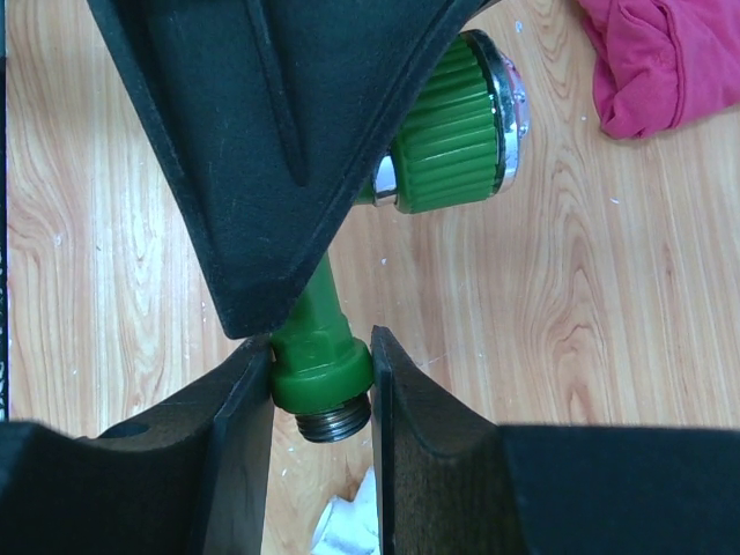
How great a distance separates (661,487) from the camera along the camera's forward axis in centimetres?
3.2

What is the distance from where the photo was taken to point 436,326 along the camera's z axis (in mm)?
330

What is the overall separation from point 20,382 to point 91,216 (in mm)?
109

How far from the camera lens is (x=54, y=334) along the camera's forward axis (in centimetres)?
29.3

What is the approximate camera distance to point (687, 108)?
34.8 centimetres

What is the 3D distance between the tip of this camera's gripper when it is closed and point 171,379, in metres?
0.192

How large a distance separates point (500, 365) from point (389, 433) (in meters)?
0.267

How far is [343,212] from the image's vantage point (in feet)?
0.322

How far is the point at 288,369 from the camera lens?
0.394ft

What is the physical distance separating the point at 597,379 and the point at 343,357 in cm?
27.7

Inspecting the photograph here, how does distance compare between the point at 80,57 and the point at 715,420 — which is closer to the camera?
the point at 80,57

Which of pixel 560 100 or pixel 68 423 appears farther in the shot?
pixel 560 100

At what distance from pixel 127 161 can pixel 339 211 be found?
0.887ft

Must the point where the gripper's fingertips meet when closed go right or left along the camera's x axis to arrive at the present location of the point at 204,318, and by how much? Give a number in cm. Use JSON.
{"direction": "left", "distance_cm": 9.1}

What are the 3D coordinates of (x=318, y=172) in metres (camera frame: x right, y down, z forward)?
(-0.010, -0.020, 0.094)

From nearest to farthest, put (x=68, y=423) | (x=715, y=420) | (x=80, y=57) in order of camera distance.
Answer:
(x=68, y=423)
(x=80, y=57)
(x=715, y=420)

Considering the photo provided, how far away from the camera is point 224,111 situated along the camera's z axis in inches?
3.42

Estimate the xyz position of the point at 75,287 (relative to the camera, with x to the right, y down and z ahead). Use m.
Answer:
(-0.183, 0.006, 0.298)

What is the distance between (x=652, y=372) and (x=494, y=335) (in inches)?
4.55

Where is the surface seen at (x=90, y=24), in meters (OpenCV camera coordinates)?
(-0.187, -0.170, 0.320)

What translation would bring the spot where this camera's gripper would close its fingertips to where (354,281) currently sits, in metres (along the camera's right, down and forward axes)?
(0.003, -0.016, 0.177)

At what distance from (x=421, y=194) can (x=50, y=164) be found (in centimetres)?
29.2

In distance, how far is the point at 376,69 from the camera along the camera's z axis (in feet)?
0.288

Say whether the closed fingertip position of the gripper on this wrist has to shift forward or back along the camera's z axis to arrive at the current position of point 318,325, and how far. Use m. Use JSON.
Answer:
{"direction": "back", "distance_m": 0.031}

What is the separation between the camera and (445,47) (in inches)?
3.44

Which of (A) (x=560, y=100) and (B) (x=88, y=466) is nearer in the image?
(B) (x=88, y=466)

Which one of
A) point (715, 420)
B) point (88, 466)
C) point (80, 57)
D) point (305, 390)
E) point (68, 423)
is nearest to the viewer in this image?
point (88, 466)
